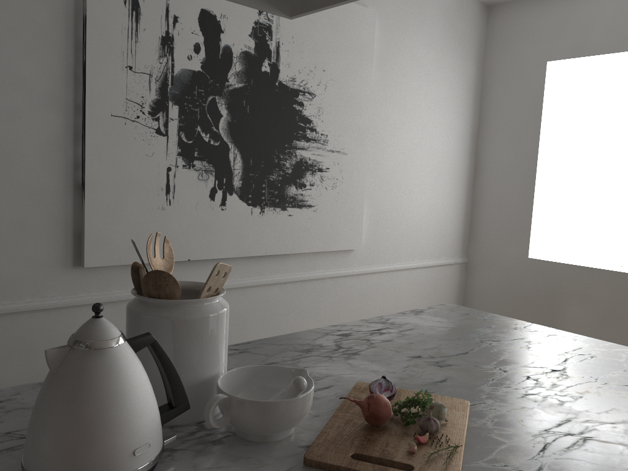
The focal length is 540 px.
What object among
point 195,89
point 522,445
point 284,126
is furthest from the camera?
point 284,126

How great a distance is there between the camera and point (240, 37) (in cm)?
244

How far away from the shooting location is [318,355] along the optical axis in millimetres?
1279

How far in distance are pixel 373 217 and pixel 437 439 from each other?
240cm

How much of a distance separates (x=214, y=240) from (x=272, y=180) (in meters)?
0.42

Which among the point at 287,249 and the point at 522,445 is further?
the point at 287,249

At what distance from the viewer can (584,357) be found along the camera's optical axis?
137 centimetres

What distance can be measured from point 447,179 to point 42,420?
10.8 feet

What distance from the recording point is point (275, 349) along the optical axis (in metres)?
1.31

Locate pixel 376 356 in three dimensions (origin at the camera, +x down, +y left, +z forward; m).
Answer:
(0.29, -0.15, 1.30)

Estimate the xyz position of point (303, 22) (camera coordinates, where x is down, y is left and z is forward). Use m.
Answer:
(-1.04, 0.05, 2.66)

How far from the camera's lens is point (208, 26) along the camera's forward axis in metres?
2.33

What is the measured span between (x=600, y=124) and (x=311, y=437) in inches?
138

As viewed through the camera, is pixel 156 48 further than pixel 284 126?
No

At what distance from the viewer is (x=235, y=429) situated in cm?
87

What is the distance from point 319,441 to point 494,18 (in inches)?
142

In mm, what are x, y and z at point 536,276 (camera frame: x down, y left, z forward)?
(266, -1453, 3545)

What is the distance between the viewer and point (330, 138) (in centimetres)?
286

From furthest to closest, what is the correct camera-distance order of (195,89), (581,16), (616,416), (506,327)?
(581,16) > (195,89) > (506,327) > (616,416)

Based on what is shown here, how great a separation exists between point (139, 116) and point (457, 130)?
2.25 meters

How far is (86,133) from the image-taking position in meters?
2.05

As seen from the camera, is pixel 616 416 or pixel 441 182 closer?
pixel 616 416

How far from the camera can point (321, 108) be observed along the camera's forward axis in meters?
2.80
